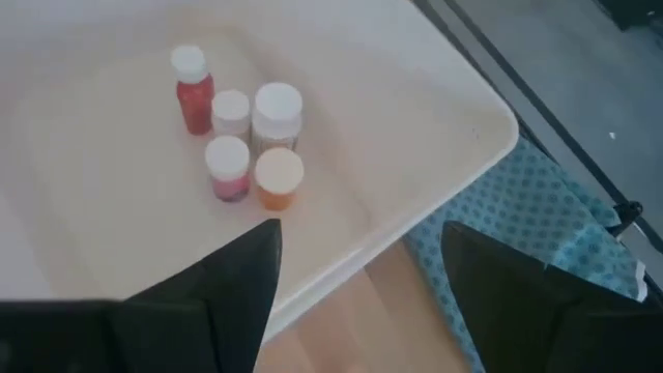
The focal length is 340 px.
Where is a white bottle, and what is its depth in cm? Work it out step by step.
Pixel: (277, 108)
Edges: (277, 82), (277, 146)
Apparent span = 146 - 82 = 64 px
True span ≈ 6.1 cm
Depth = focal length * true span / apparent span = 340 * 6.1 / 64 = 32.4 cm
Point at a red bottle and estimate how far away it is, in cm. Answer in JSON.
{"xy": [188, 58], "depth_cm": 29.6}
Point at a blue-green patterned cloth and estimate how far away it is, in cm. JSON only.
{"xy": [523, 203], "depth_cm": 38.8}
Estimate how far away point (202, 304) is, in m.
0.060
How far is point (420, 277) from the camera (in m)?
0.372
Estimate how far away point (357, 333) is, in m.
0.337
